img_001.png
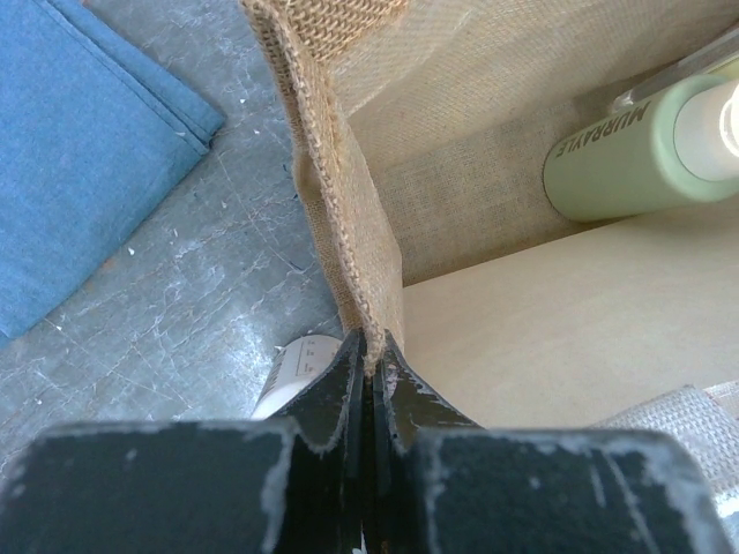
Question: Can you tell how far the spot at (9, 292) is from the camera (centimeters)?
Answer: 28.4

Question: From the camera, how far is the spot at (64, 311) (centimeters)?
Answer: 31.3

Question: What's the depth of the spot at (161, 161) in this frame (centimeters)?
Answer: 29.1

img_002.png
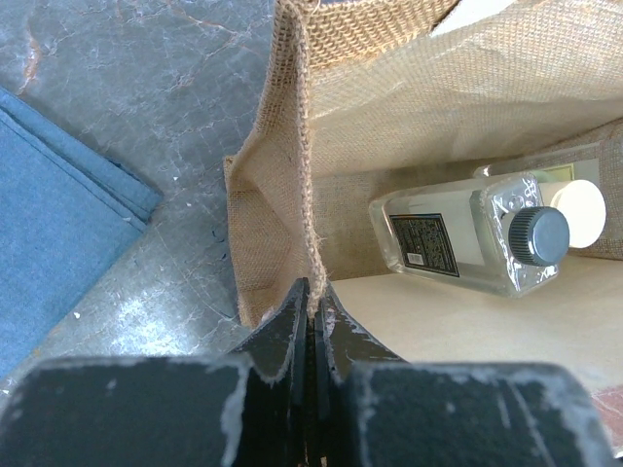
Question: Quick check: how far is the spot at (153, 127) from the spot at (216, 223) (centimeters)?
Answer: 9.3

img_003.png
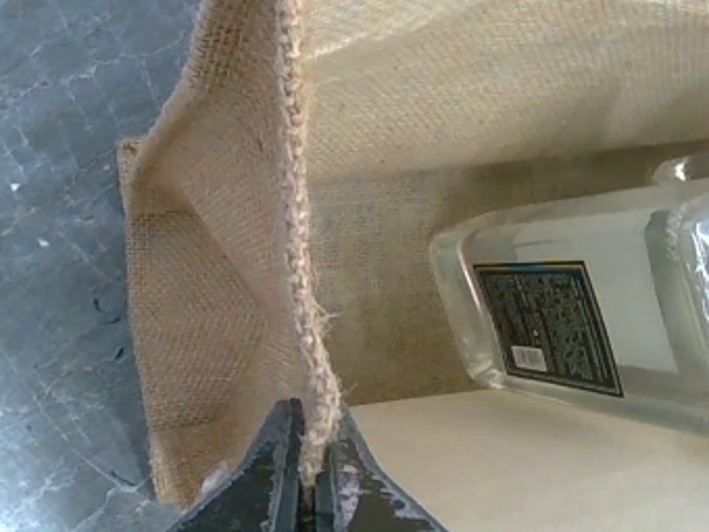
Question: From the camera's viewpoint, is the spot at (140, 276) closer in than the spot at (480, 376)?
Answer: yes

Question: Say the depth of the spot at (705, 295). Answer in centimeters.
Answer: 23.0

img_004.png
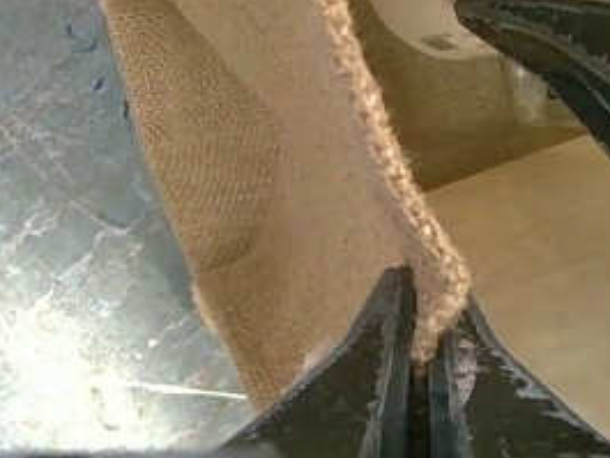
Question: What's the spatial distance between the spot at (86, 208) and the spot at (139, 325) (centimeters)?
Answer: 4.9

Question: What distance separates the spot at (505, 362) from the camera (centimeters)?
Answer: 9.9

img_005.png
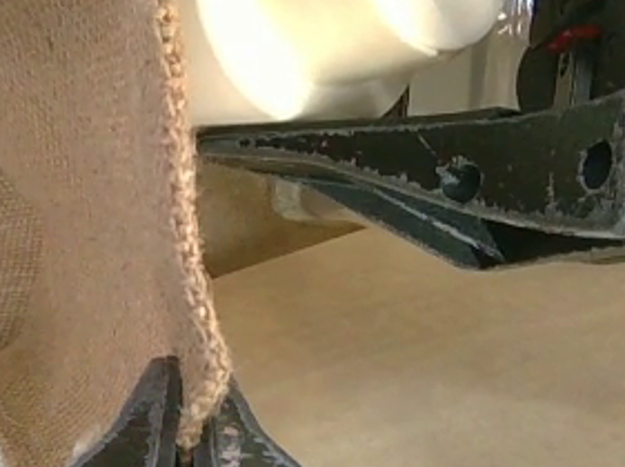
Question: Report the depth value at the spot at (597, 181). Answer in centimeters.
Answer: 14.4

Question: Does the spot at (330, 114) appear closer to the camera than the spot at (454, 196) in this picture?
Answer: no

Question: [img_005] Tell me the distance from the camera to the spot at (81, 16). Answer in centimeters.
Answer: 14.8

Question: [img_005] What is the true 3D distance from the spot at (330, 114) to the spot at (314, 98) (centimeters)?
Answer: 0.6

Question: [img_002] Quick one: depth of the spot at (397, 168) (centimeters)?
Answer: 35.3

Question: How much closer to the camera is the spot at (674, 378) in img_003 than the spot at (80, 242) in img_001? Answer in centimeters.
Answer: 4.2

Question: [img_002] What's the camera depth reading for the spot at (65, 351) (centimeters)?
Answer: 29.6

